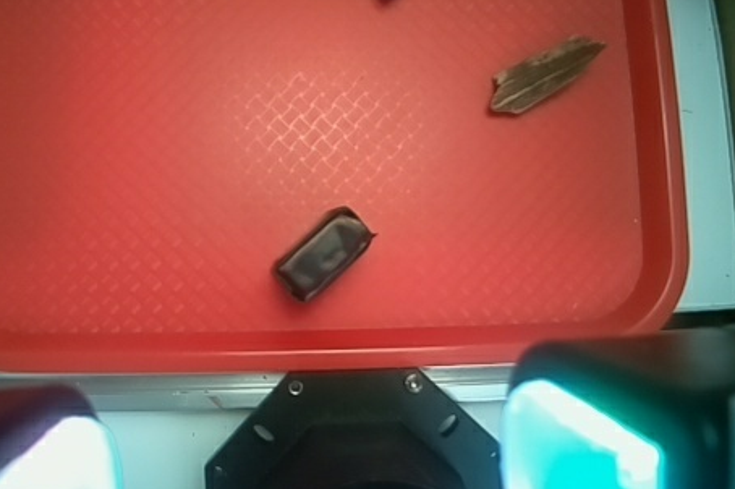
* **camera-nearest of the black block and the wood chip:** black block
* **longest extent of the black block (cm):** 4.5
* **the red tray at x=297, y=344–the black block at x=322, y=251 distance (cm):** 6.0
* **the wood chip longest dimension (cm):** 7.0
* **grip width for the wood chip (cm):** 2.3
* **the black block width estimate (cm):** 2.3
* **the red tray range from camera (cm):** 27.3
